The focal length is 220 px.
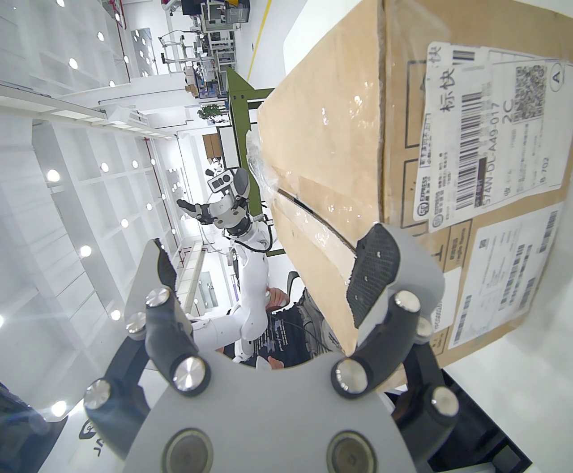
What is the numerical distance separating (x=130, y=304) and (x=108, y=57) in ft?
25.659

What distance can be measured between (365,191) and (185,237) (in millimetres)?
7802

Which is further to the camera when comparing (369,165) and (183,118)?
(183,118)

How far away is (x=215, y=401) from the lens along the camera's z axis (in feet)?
0.164

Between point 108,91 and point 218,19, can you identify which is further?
point 108,91

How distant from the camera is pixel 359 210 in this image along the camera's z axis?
12.0 cm

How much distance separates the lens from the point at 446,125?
0.087m

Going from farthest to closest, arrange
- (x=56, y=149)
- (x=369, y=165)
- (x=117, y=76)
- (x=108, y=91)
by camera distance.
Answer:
(x=117, y=76)
(x=108, y=91)
(x=56, y=149)
(x=369, y=165)

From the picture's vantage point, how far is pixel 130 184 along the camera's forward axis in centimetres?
584.6

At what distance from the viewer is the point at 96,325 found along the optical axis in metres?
4.359

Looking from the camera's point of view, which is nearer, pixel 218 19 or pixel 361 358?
pixel 361 358

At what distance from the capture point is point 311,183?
0.599 ft

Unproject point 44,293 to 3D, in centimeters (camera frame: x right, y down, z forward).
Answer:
(-415.2, 113.2, 352.2)

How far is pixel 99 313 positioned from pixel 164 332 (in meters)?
6.133

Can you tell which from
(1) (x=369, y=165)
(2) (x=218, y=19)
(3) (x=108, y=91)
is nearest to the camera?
(1) (x=369, y=165)

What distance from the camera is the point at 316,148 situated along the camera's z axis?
152 mm

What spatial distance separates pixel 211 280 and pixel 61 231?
3.697m

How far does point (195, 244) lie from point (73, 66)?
17.158ft

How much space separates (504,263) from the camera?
5.08 inches

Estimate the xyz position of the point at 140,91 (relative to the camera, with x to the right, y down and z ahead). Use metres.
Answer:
(-3.274, -3.314, 4.861)

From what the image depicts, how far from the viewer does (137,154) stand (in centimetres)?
634.9

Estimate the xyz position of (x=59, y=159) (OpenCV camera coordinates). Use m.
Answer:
(-4.382, -1.418, 3.996)

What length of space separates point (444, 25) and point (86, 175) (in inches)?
248.93
